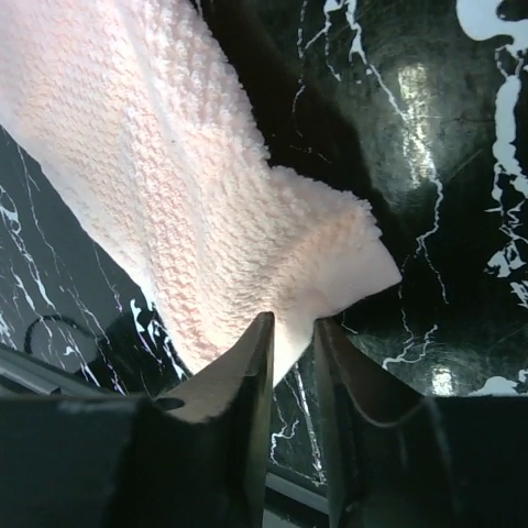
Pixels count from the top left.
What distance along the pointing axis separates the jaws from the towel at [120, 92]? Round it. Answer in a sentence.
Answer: That'd be 2 inches.
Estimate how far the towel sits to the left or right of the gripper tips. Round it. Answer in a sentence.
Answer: It comes to 2 inches to the left.
